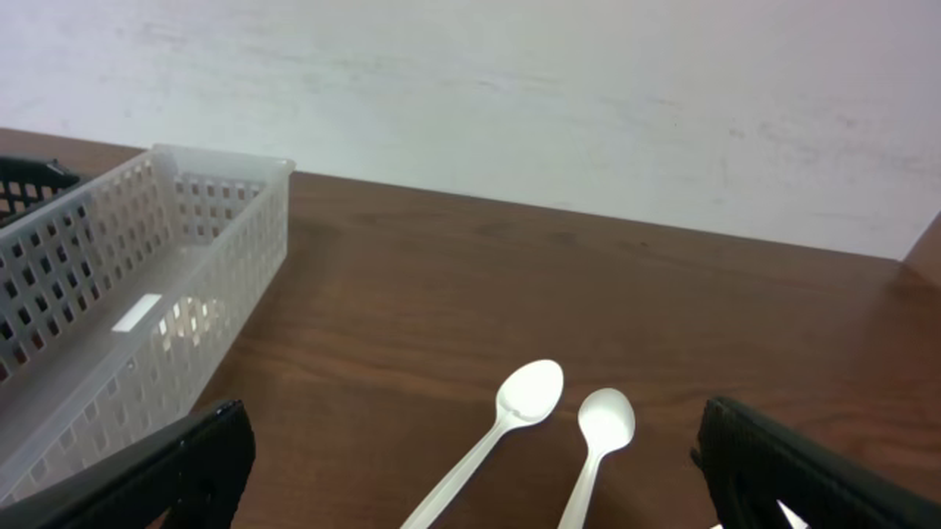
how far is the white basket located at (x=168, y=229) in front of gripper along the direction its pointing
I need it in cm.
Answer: Still 32.1 cm.
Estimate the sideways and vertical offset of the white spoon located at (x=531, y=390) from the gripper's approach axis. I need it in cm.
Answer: In the end effector's frame, pointing the fingers straight at the white spoon located at (x=531, y=390) calls for a shift of 4.3 cm to the right and 14.2 cm down.
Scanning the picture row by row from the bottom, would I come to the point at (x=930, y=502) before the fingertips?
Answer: Yep.
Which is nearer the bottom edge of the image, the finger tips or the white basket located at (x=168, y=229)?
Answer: The finger tips are closer to the bottom edge than the white basket located at (x=168, y=229).
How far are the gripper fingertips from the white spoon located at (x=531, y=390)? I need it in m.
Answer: The fingertips are 0.238 m from the white spoon located at (x=531, y=390).
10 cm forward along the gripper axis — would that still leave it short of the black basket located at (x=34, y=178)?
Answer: Yep
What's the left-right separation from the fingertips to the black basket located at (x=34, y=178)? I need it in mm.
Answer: Should be 316 mm to the left.
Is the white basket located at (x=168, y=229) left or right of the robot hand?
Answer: Left!
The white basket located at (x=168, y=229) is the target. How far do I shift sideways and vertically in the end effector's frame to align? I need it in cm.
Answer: The in-plane displacement from the gripper axis to the white basket located at (x=168, y=229) amounts to 26.7 cm to the left and 7.7 cm down.
